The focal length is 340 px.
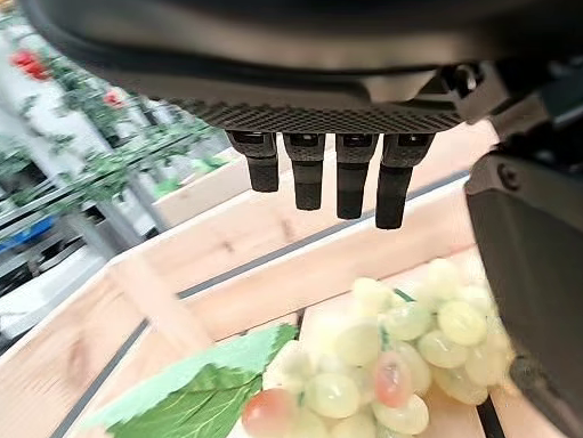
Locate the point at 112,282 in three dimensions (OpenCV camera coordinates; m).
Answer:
(-0.168, 0.060, 0.340)

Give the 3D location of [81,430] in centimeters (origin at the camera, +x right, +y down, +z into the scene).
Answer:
(-15.7, 15.9, 26.5)

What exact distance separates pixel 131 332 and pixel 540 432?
327 mm

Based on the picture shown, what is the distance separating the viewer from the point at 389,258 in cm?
29.6

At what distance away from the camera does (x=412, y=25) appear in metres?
0.046

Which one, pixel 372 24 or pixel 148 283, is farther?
pixel 148 283

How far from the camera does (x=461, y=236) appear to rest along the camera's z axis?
0.274 metres

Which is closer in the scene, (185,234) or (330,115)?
(330,115)

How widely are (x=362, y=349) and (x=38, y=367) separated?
0.250 metres

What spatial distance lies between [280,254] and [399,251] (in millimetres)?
108

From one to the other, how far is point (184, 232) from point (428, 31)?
12.07 inches

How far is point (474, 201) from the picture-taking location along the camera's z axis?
2.73 inches

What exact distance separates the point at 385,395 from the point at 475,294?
65mm

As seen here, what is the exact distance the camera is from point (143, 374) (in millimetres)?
323

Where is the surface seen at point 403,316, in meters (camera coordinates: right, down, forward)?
(0.057, 0.049, 0.169)

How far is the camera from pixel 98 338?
311 millimetres

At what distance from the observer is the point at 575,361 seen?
0.059m

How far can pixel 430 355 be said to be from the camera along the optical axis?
157 millimetres

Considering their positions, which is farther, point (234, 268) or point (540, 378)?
point (234, 268)

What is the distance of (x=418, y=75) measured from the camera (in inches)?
2.17

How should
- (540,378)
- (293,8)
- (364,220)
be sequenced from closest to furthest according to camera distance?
(293,8) → (540,378) → (364,220)

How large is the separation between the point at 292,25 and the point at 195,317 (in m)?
0.347

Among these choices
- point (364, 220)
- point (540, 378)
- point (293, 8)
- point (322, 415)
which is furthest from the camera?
point (364, 220)
